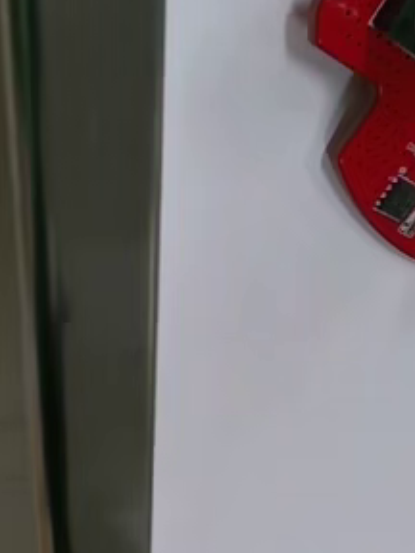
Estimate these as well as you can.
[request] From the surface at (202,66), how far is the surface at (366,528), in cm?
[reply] About 11.4 centimeters
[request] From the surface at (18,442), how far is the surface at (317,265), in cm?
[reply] About 5.7 centimeters
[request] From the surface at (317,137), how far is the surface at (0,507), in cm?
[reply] About 7.7 centimeters
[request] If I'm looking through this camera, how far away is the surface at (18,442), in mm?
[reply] About 114 millimeters
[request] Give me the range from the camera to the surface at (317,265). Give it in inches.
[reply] About 5.2 inches
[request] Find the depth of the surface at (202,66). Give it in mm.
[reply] About 105 millimeters
